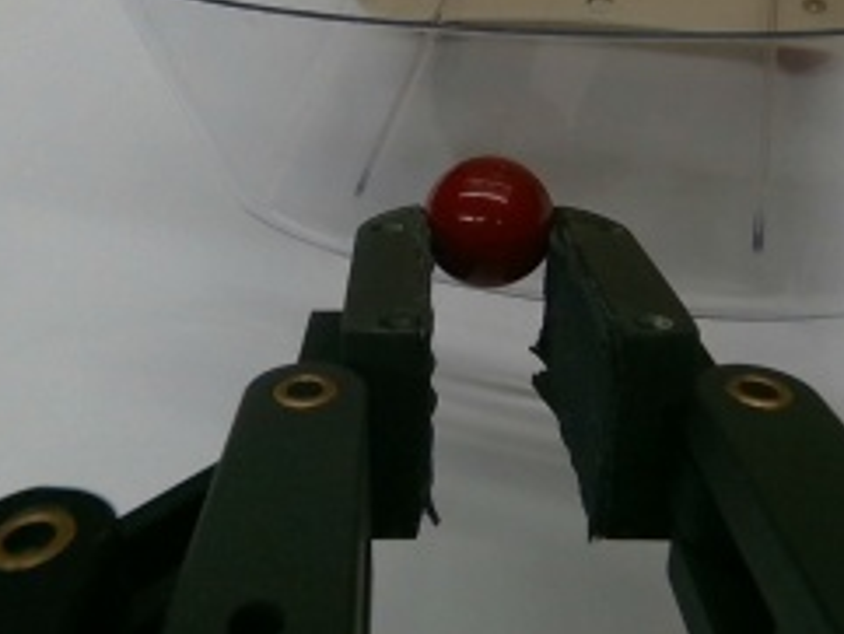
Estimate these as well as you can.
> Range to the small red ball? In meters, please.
0.103
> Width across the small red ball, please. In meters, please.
0.017
